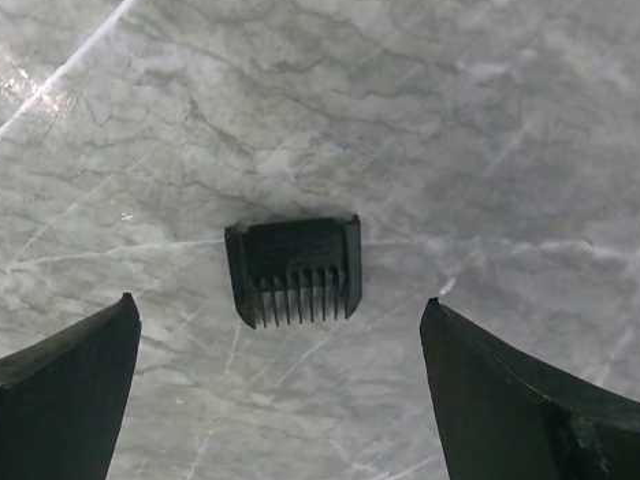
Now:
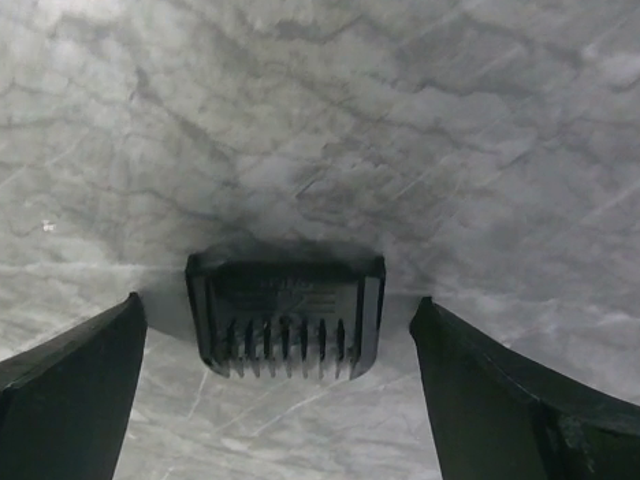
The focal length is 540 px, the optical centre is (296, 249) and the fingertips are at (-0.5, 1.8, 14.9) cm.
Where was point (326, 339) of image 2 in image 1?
[325, 287]
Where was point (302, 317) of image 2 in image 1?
[306, 266]
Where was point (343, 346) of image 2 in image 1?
[337, 290]
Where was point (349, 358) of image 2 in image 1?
[342, 300]
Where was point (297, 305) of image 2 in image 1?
[302, 252]
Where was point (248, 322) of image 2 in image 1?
[269, 277]
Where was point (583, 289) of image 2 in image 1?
[495, 226]
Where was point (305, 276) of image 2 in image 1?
[306, 229]
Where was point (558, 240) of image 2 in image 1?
[471, 190]
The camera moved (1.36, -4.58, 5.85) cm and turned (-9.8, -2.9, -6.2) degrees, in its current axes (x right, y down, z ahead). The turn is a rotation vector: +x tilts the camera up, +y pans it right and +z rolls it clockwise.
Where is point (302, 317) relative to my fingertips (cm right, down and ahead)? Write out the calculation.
In image 1: (306, 266)
Lens distortion: small
With the camera's turn undone = (306, 266) rotated by (9.8, 2.9, 6.2) degrees = (337, 176)
Parallax in y = 176 - 317 = -141 px
Pixels from centre = 176 - 249 = -73 px
Depth = (focal length * move down - pixels from centre * move ahead) / parallax = (540 * (-4.58) - (-73) * 5.85) / (-141) = (-2473.2 - (-427.05)) / (-141) = -2046.15 / (-141) = 14.5 cm
Right of the camera = (x - centre x) * depth / focal length = (302 - 296) * 14.5 / 540 = 0.2 cm
Down from the camera = (y - centre y) * depth / focal length = (317 - 249) * 14.5 / 540 = 1.8 cm
From the fingertips = (right, down, depth) - fingertips = (0.2, 1.8, 14.5) - (-0.5, 1.8, 14.9) = (0.7, 0.0, -0.4) cm
If I closed now, would that point be between the fingertips? yes
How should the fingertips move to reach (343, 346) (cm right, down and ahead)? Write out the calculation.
In image 1: (337, 290)
Lens distortion: small
With the camera's turn undone = (337, 290) rotated by (9.8, 2.9, 6.2) degrees = (365, 203)
Parallax in y = 203 - 346 = -143 px
Pixels from centre = 203 - 249 = -46 px
Depth = (focal length * move down - pixels from centre * move ahead) / parallax = (540 * (-4.58) - (-46) * 5.85) / (-143) = (-2473.2 - (-269.1)) / (-143) = -2204.1 / (-143) = 15.4 cm
Right of the camera = (x - centre x) * depth / focal length = (343 - 296) * 15.4 / 540 = 1.3 cm
Down from the camera = (y - centre y) * depth / focal length = (346 - 249) * 15.4 / 540 = 2.8 cm
From the fingertips = (right, down, depth) - fingertips = (1.3, 2.8, 15.4) - (-0.5, 1.8, 14.9) = (1.8, 1.0, 0.5) cm
If I closed now, would that point be between the fingertips? yes
